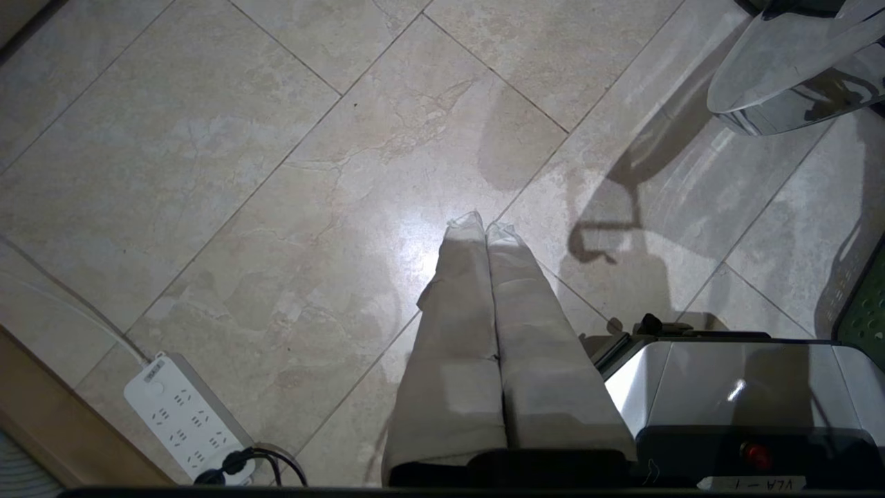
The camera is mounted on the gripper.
The overall length of the white power strip works out to 192 millimetres.
A grasp on the white power strip requires a jaw opening of about 107 millimetres.
Along the camera's viewing axis, the white power strip is 699 millimetres out.
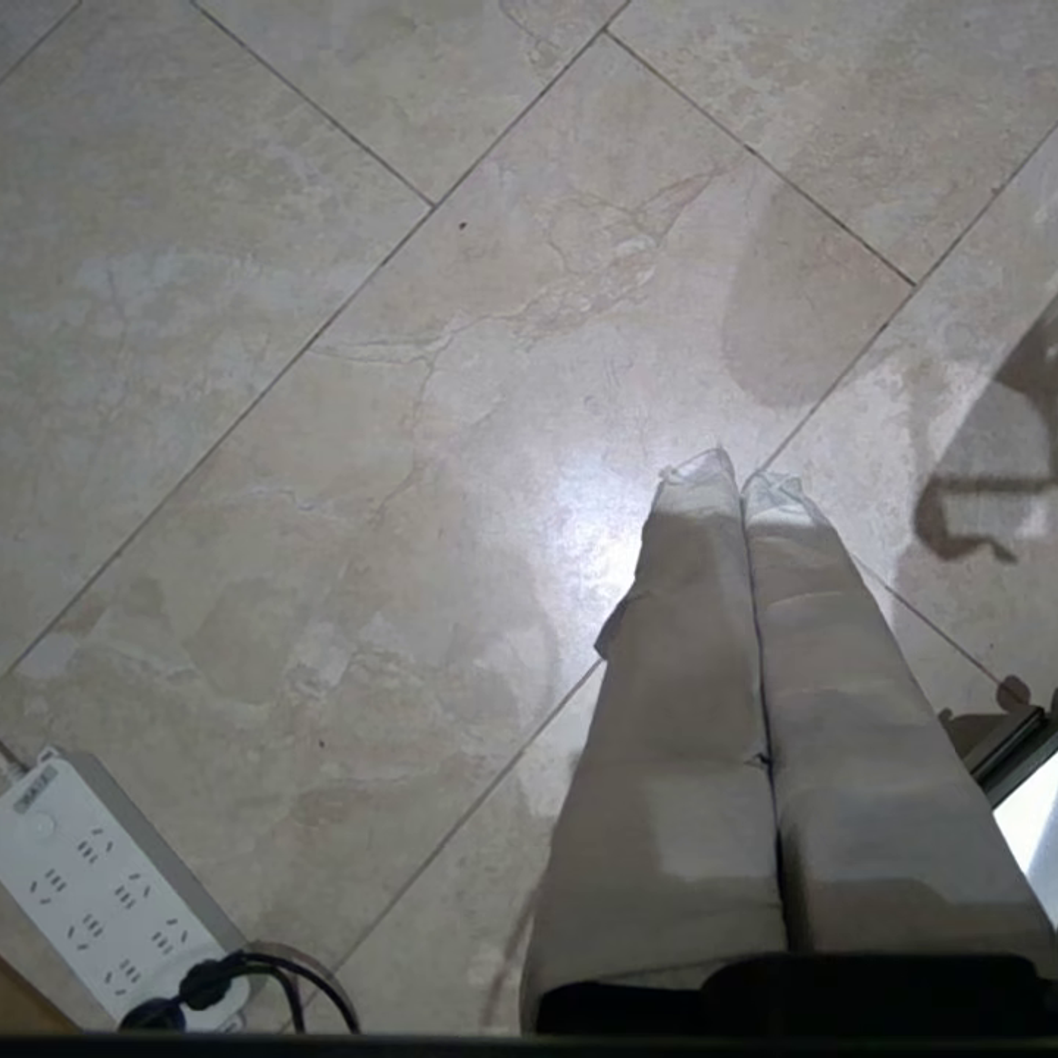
Along the camera's viewing axis, the white power strip is 699 millimetres out.
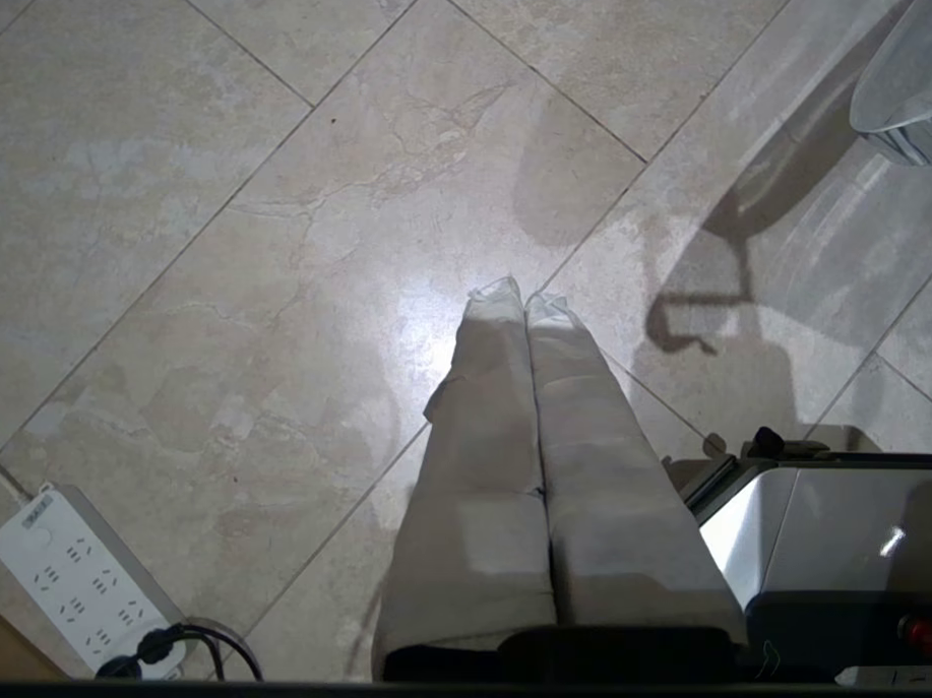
Along the camera's viewing axis, the white power strip is 699 millimetres out.
